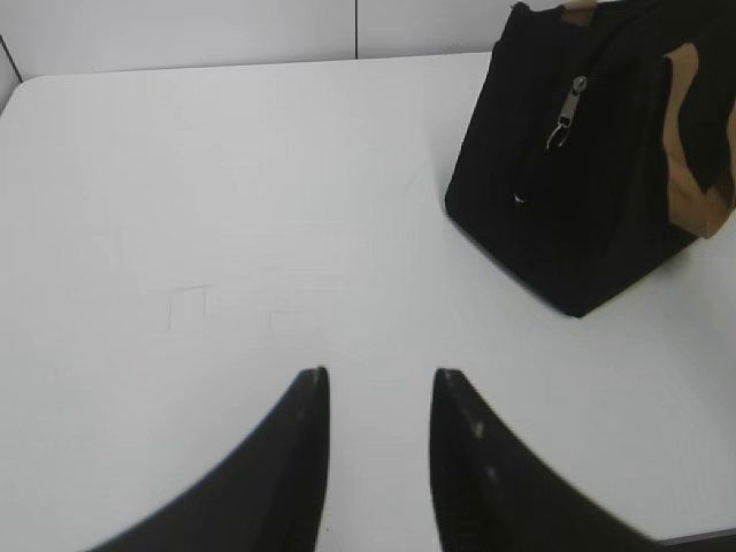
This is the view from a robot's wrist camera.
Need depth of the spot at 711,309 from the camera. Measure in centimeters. 43.0 centimeters.
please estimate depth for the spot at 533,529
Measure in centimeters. 6.6 centimeters.
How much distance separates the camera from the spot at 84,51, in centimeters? 65.7 centimeters.
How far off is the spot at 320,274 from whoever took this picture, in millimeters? 465 millimeters.
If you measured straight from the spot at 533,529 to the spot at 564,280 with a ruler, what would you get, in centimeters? 37.0 centimeters.
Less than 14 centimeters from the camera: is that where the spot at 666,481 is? Nope.
